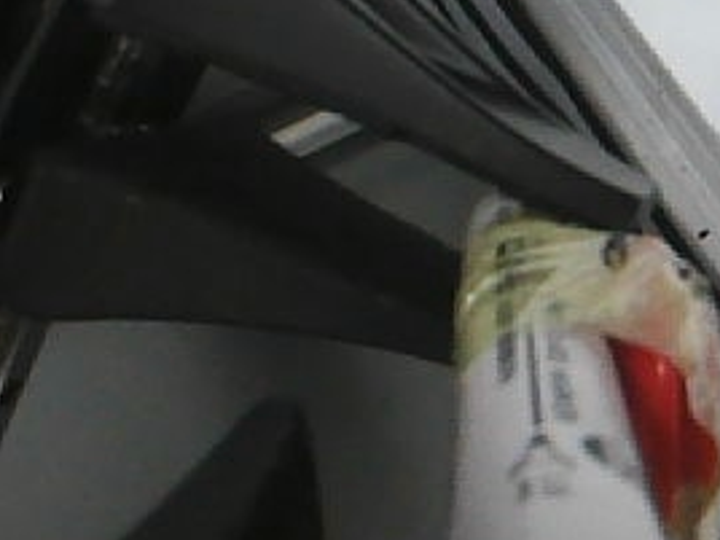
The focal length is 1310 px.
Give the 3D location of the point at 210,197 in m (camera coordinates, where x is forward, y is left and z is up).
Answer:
(0.161, 0.017, 0.009)

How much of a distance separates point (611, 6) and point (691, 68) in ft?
0.095

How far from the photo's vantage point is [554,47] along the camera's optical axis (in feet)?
0.995

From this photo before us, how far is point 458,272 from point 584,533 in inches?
2.85

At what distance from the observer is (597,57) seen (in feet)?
0.966

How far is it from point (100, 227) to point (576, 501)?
0.270 ft

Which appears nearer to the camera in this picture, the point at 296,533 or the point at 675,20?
the point at 296,533

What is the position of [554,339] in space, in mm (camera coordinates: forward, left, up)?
(121, -18, -7)

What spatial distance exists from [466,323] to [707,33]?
16.3 centimetres

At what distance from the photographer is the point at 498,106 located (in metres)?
0.156

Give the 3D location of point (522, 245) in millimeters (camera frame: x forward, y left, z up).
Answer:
(145, -18, 3)

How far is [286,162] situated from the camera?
6.74 inches

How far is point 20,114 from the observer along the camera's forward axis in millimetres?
163

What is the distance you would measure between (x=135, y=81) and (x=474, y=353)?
64 millimetres

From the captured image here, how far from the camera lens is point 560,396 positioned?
0.364ft

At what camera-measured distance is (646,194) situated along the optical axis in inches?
6.05

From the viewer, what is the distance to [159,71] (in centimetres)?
16.9

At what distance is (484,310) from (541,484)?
3.5cm

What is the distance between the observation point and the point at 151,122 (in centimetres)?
17.2
